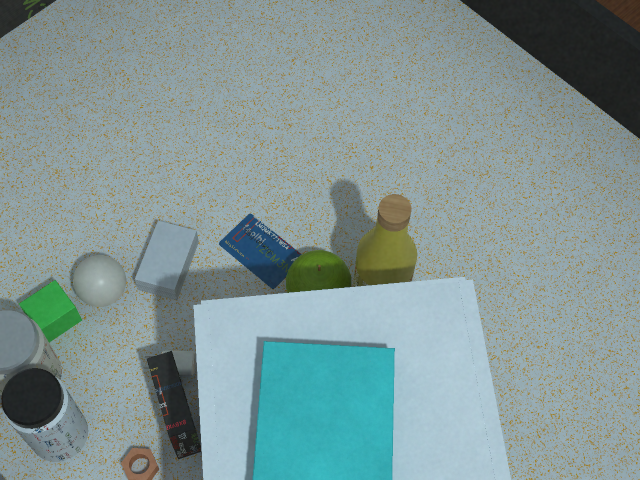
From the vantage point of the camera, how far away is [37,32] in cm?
129.5

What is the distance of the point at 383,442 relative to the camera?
2.546ft

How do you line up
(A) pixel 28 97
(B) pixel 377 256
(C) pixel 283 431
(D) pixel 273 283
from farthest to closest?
(A) pixel 28 97 → (D) pixel 273 283 → (B) pixel 377 256 → (C) pixel 283 431

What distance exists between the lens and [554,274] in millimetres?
1156

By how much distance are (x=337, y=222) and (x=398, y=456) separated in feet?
1.405

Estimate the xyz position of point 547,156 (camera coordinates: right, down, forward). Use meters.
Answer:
(0.273, -0.100, 1.226)

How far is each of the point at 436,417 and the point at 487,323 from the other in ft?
1.085

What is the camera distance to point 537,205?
119.6 cm

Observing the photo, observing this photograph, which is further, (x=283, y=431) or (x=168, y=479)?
(x=168, y=479)

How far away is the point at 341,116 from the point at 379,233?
1.080ft

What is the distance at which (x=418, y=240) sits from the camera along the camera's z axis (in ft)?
3.845

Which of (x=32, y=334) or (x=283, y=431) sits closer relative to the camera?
(x=283, y=431)

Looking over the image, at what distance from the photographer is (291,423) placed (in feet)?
2.563

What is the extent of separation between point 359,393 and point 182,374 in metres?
0.342

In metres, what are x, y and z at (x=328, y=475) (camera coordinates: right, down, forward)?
(0.006, 0.176, 0.764)

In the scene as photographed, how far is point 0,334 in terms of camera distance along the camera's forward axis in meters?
0.993

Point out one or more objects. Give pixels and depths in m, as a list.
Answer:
- ball [99, 281]: 1.083 m
- box [174, 405]: 0.993 m

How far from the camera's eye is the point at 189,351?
109.2 centimetres
